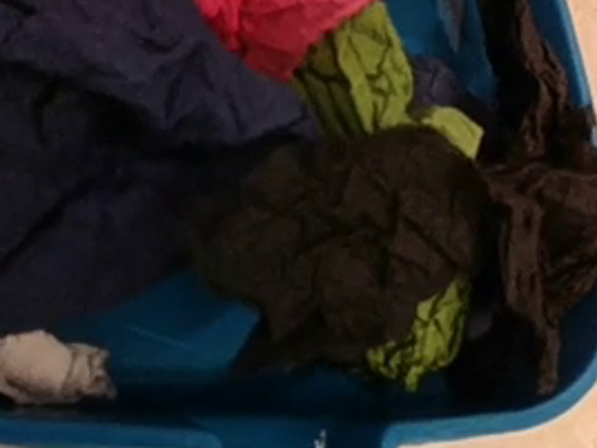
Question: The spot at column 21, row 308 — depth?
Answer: 2.5in

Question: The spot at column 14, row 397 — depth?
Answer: 2.9in

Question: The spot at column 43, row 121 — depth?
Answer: 2.6in

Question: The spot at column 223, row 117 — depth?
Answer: 2.8in

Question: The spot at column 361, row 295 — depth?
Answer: 3.1in

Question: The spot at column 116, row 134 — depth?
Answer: 2.7in

